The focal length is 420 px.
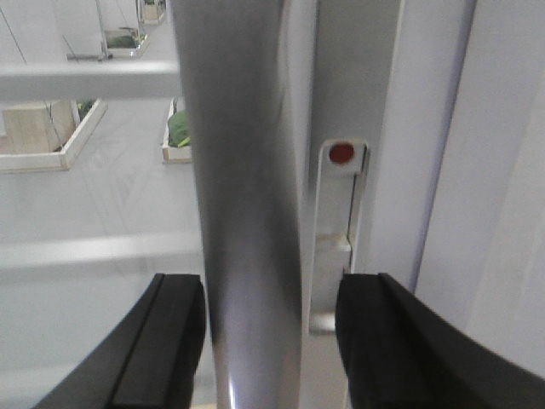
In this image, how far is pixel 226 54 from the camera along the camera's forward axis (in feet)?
0.277

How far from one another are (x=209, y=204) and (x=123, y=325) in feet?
0.104

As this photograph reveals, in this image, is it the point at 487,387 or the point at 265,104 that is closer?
the point at 487,387

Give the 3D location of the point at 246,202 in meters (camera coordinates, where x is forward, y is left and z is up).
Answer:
(0.097, 0.006, -0.003)

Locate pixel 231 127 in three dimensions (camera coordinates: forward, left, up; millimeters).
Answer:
(90, 8, 13)

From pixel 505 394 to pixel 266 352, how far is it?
0.195 feet

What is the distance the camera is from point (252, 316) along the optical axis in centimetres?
10.8

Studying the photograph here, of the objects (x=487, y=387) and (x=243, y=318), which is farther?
(x=243, y=318)

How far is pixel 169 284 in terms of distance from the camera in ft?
0.342

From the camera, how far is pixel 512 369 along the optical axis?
0.237 ft

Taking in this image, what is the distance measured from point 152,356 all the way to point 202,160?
41 mm

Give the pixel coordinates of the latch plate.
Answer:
(336, 239)

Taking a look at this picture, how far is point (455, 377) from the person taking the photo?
7.0 centimetres

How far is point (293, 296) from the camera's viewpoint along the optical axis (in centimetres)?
10.9

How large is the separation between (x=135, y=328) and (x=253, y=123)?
4.9 centimetres

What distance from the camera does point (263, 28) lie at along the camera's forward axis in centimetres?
8.2

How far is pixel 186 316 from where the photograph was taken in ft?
0.304

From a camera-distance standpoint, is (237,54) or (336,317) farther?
(336,317)
